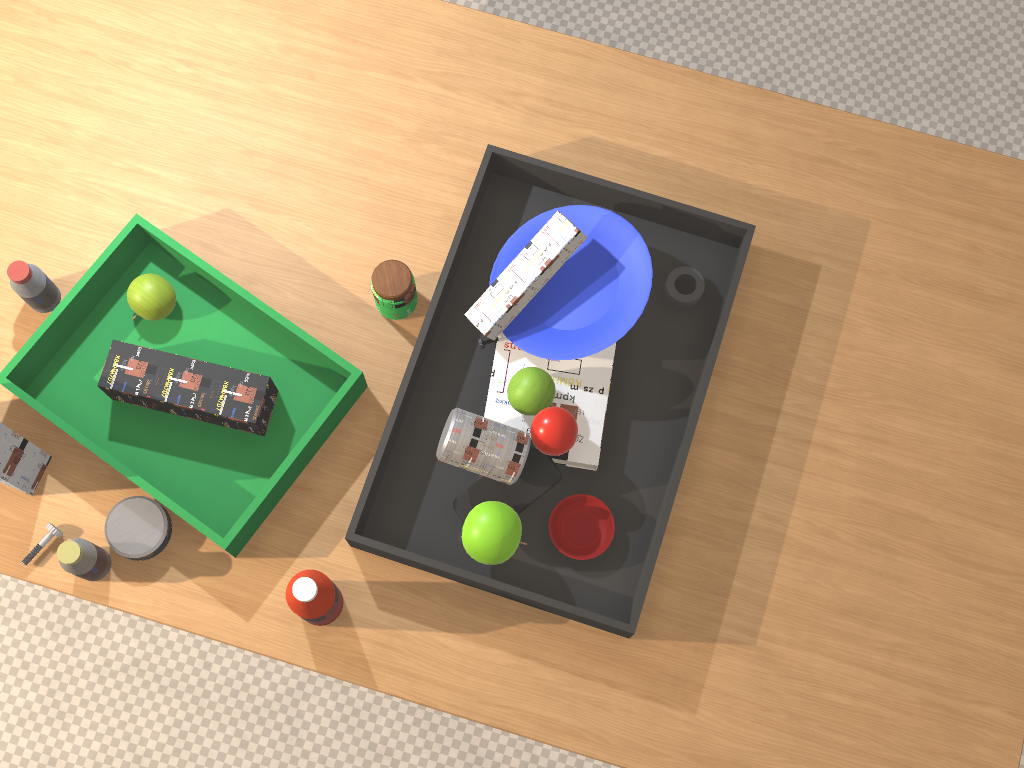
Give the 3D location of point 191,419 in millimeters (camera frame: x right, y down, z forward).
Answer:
(-451, 50, 1852)

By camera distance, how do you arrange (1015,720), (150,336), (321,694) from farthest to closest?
(321,694)
(150,336)
(1015,720)

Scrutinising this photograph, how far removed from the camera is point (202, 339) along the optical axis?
6.180ft

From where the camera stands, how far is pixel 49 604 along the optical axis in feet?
8.703

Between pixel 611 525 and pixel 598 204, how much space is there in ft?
1.576

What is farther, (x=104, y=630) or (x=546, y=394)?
(x=104, y=630)

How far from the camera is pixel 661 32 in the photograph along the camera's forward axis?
3017 millimetres

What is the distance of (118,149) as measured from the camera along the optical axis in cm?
196.4

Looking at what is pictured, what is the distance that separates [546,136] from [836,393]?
573 mm

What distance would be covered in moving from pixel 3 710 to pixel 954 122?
237.8 centimetres

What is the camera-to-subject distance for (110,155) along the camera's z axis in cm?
196.2

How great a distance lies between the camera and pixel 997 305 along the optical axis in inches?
75.44

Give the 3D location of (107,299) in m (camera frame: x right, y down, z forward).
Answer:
(-0.583, -0.122, 1.898)

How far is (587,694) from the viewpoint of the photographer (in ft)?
5.777

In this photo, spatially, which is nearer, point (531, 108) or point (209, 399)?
point (209, 399)

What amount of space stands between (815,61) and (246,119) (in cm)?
153.3

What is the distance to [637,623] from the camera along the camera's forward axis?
1713 mm

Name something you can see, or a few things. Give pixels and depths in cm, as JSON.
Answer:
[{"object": "bottle", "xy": [314, 597], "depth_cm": 164.1}, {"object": "bowl", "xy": [581, 526], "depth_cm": 181.4}]
